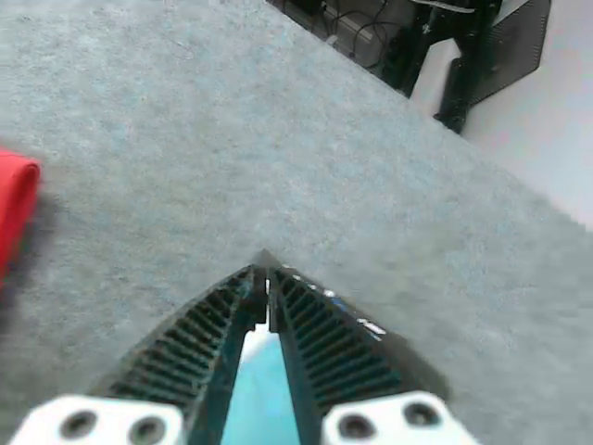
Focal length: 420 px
Operator: In this image, which is closer: the spot at (65, 306) or the spot at (546, 340)?
Robot: the spot at (65, 306)
Operator: Which of the two, the spot at (154, 217) or the spot at (392, 292), is further from the camera?
Robot: the spot at (392, 292)
Operator: How far is the spot at (154, 217) to the spot at (477, 57)? Round it.
Robot: 126 cm
Operator: The spot at (477, 57) nearer to the lens than the spot at (114, 303)? Write 1 for yes and 0 for no.
Robot: 0
Operator: depth from camera for the spot at (42, 169)
Round it.
Robot: 27 cm
